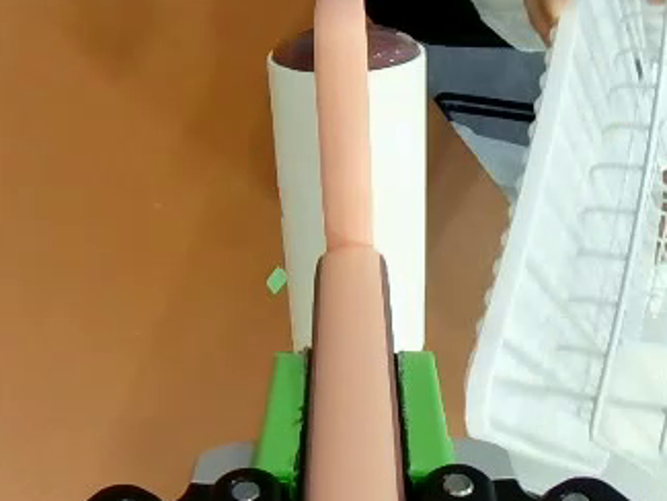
Please determine whether pixel (230, 52) is closer to the camera than pixel (370, 306).
A) No
B) Yes
Answer: A) No
Which sits in front relative to the camera, pixel (150, 417) or pixel (50, 150)?
A) pixel (150, 417)
B) pixel (50, 150)
Answer: B) pixel (50, 150)
Of pixel (647, 487) and pixel (218, 257), is the latter farther from the camera?
A) No
B) Yes
Answer: A) No
Quick one: depth of pixel (97, 101)?
A) 0.813 meters
B) 0.413 meters
C) 0.210 meters
Answer: B) 0.413 meters
Please estimate how far pixel (50, 150) lies from pixel (218, 257).
A) 0.324 meters
B) 0.670 meters
C) 0.156 meters
Answer: C) 0.156 meters
I'd like to know the distance between pixel (97, 101) and pixel (647, 487).
A) 2.051 meters
B) 1.043 meters
C) 0.743 meters
D) 1.462 meters
Answer: D) 1.462 meters
